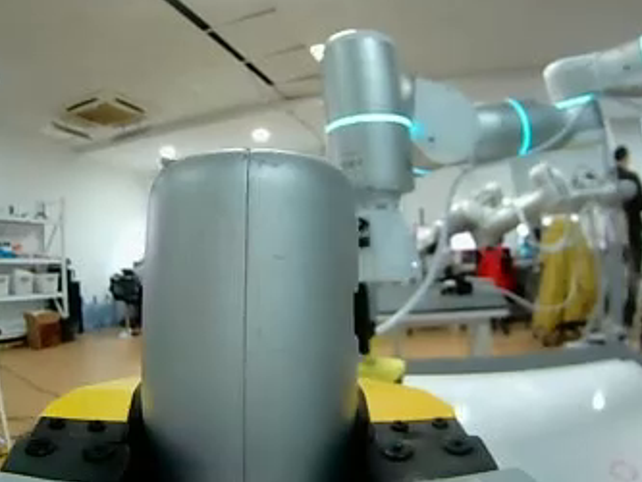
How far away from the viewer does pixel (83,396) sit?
0.3 feet.

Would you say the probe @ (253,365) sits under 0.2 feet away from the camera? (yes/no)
No.

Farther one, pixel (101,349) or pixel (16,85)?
Pixel (101,349).

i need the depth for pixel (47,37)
7.3 feet.

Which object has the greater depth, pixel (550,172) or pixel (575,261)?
Pixel (575,261).

